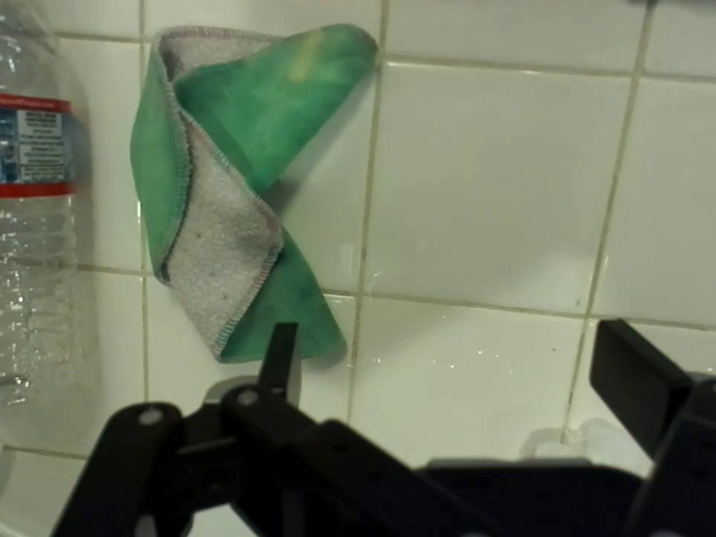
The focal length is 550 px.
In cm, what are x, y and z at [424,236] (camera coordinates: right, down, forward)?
(3.2, -1.5, 26.4)

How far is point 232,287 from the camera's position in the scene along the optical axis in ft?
0.804

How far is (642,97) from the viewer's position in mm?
244

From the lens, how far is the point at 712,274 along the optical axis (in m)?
0.259

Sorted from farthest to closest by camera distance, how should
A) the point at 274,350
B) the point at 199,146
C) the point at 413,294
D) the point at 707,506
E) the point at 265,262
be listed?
1. the point at 413,294
2. the point at 265,262
3. the point at 199,146
4. the point at 274,350
5. the point at 707,506

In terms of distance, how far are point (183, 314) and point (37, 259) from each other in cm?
7.2

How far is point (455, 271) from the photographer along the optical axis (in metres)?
0.267

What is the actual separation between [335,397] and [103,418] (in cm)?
13.2

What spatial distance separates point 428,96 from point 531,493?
197 mm

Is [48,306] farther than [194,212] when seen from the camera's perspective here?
Yes

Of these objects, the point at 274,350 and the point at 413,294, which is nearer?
the point at 274,350

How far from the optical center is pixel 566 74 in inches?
9.60

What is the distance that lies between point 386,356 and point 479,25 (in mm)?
161

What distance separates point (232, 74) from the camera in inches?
9.40

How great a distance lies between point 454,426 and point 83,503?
0.227 meters

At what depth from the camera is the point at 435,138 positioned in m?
0.253

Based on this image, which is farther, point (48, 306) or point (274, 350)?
point (48, 306)

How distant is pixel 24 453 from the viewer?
0.310 meters

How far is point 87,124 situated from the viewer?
0.263m

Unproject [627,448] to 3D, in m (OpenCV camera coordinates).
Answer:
(0.135, 0.090, 0.277)

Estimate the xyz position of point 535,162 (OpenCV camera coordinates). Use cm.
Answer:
(8.1, -4.8, 25.3)

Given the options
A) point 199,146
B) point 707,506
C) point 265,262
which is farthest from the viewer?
point 265,262

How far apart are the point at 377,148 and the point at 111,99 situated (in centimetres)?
12.9
